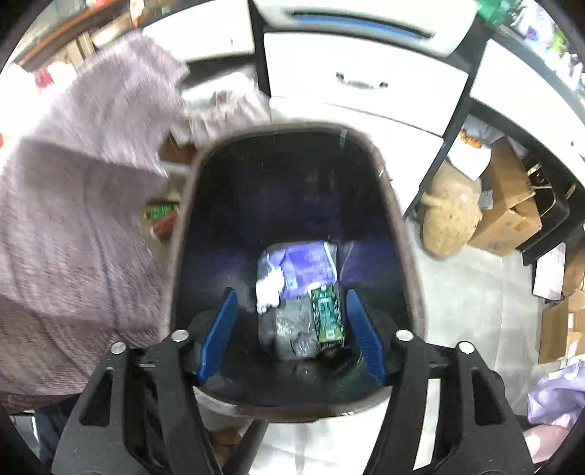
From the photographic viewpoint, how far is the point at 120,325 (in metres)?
0.15

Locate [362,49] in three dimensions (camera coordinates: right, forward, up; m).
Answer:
(0.132, 0.304, 0.362)

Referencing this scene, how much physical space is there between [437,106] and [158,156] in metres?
0.51

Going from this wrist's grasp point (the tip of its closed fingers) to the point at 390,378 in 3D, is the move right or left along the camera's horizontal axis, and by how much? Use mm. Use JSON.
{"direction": "right", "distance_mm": 33}

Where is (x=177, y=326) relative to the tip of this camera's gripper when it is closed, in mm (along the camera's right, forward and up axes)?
(-98, 30, -38)

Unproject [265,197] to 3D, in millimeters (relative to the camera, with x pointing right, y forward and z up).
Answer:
(-45, 351, 63)

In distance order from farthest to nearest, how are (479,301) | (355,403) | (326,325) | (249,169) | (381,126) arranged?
(479,301) → (381,126) → (326,325) → (249,169) → (355,403)

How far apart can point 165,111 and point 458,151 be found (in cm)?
76.6

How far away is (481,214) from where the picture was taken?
562mm

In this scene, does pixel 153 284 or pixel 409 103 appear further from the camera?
pixel 409 103

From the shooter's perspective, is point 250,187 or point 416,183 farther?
point 416,183

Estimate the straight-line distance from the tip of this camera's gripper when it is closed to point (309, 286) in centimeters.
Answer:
30.7

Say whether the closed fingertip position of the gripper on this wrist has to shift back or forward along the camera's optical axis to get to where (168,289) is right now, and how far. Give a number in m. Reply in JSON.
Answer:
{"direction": "forward", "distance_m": 0.034}

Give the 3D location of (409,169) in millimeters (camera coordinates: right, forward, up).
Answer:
(303, 515, 177)

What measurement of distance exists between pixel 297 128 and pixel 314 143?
2.9cm

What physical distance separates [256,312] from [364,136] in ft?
1.12

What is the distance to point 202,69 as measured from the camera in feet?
1.51

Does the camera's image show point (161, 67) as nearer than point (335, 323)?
Yes

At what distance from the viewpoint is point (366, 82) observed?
36.9cm

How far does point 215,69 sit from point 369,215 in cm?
55.8

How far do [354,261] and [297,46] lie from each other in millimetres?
437

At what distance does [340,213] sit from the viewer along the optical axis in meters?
0.35

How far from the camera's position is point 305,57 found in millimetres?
360

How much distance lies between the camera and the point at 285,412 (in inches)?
4.59

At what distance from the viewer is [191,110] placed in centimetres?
52.5

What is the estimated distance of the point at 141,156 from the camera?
6.42 inches

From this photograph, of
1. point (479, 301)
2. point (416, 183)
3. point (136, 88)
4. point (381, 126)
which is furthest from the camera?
point (479, 301)
